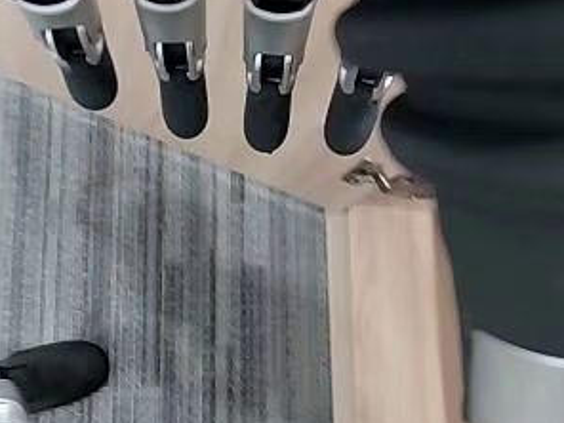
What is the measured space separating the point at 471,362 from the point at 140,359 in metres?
0.610

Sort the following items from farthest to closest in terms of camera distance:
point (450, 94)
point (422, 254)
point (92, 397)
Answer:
point (422, 254)
point (92, 397)
point (450, 94)

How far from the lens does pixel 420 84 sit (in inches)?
2.70

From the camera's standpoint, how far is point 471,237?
0.071 m

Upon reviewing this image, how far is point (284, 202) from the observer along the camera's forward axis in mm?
757

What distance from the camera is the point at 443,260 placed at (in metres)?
0.727

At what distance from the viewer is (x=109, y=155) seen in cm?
69.3

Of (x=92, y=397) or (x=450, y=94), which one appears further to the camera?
(x=92, y=397)

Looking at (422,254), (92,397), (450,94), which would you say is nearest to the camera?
(450,94)

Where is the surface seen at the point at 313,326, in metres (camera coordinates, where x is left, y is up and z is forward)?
(-0.038, -0.141, 0.729)

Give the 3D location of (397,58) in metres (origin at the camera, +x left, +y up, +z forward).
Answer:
(-0.012, 0.015, 0.067)

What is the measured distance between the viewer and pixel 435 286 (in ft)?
2.347

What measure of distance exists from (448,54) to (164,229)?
65.2 centimetres

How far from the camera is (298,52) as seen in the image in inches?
6.42

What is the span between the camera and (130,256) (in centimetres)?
67.2

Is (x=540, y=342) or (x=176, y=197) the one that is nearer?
(x=540, y=342)

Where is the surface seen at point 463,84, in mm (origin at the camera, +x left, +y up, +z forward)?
(-18, 12, 64)

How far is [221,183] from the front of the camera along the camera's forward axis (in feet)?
2.409

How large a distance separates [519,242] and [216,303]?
2.112 ft

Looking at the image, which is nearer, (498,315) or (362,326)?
(498,315)

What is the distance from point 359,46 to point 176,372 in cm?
63.1

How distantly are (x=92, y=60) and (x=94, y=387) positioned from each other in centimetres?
51.8
